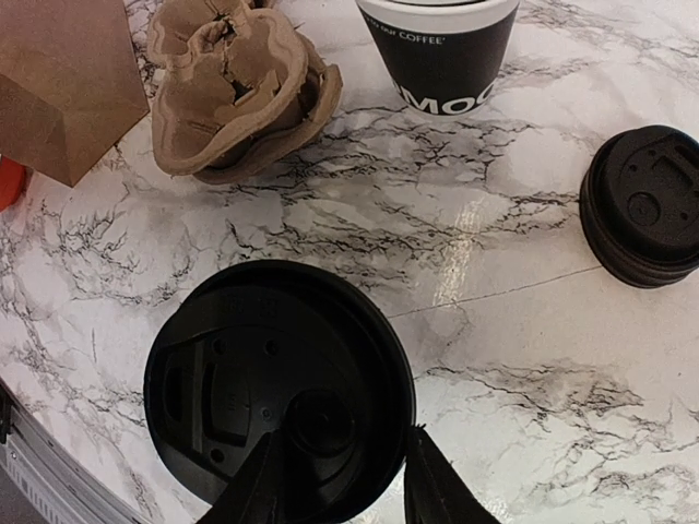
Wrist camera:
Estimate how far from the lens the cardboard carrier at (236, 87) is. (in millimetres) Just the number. 232
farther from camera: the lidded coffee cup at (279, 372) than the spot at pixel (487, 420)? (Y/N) N.
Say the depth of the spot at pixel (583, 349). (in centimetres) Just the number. 18
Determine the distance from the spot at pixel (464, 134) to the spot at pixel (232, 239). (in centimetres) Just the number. 17
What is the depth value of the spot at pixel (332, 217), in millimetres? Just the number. 229
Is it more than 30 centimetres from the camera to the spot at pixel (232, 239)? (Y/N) N.
